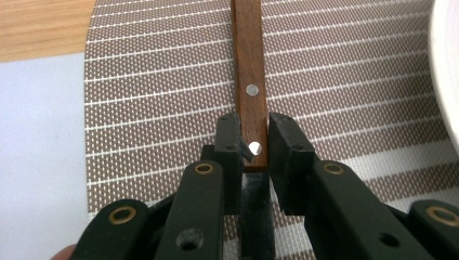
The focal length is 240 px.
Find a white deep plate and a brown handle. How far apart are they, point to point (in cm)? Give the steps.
White deep plate: at (444, 37), depth ≈ 9.4 cm
Brown handle: at (247, 24), depth ≈ 11.4 cm
Gap across the image ≈ 7.9 cm
Depth gap = 11.4 - 9.4 = 2.0 cm
Distance = sqrt(gap across the image^2 + depth gap^2) = sqrt(7.9^2 + 2.0^2) = 8.1 cm
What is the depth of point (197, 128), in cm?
11.8
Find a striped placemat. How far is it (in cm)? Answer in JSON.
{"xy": [348, 74], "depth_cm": 13.2}
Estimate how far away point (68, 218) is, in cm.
10.2
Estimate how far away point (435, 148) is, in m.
0.119
